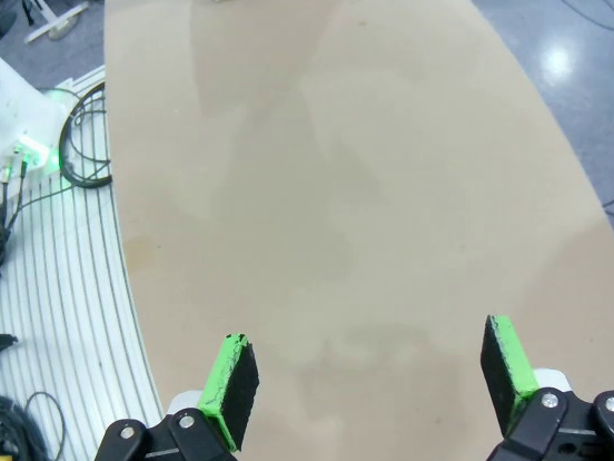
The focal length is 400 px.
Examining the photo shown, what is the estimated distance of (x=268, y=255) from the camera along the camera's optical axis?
1.417 feet

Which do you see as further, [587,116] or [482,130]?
[587,116]

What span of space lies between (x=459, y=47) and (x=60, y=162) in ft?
2.17

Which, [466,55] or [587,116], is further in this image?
[587,116]

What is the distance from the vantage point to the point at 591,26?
5.078 ft

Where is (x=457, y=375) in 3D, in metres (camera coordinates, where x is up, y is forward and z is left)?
(-0.149, 0.376, -0.153)

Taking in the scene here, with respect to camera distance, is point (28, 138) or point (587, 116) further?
point (587, 116)

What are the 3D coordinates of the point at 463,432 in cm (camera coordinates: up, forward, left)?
(-20.7, 35.6, -15.8)

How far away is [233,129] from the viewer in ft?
1.61

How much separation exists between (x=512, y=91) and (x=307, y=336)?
41.3cm

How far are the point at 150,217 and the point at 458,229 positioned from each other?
0.36 meters

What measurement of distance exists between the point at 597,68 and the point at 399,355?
1877mm

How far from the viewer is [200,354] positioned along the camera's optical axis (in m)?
0.41

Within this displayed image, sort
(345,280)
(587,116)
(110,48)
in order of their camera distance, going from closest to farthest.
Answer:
1. (345,280)
2. (110,48)
3. (587,116)

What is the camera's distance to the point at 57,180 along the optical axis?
0.62 metres

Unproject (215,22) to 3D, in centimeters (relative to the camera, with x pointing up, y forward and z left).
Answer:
(32.3, 56.4, 14.6)

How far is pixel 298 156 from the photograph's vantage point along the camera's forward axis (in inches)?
18.49

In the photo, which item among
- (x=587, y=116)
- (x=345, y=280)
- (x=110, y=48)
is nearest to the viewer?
(x=345, y=280)

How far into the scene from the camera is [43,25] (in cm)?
194.8

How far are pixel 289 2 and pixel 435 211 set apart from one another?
401 millimetres

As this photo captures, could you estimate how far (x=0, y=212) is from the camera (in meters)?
0.59

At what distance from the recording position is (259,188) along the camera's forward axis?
45.9cm

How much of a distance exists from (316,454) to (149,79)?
53.6cm
